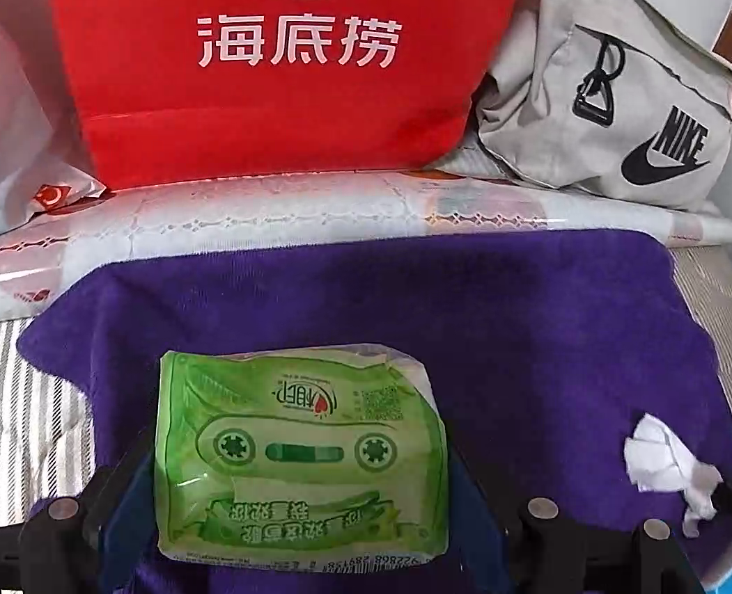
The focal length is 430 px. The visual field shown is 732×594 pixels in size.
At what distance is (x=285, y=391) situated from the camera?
3.67 inches

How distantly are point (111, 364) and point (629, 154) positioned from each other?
342mm

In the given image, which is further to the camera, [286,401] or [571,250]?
[571,250]

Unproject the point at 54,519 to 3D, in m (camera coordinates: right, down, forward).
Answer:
(-0.055, 0.041, 0.054)

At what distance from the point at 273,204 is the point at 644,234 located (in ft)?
0.82

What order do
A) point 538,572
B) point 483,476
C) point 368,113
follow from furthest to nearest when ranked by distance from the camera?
point 368,113 → point 483,476 → point 538,572

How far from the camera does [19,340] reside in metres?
0.13

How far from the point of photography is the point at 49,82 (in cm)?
15.9

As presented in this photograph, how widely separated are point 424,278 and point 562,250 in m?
0.09

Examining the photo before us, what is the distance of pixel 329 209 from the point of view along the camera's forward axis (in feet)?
0.62

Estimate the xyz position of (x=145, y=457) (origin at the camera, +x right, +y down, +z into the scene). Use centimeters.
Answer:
(-4.7, 3.5, 7.9)

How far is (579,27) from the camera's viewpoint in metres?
0.22

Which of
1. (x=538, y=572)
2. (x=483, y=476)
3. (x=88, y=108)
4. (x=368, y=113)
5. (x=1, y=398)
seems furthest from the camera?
(x=368, y=113)

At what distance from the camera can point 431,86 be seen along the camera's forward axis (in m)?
0.21

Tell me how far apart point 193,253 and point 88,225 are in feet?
0.18

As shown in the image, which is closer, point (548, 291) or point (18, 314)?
point (18, 314)

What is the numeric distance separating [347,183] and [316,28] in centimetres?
8.0

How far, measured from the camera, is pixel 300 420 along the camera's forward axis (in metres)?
0.09

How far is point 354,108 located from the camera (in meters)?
0.21

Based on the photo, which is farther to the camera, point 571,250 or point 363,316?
point 571,250

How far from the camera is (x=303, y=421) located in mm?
90

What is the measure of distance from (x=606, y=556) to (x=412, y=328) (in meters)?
0.14

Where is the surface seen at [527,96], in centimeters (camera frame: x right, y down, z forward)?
(11.4, -13.5, 25.4)
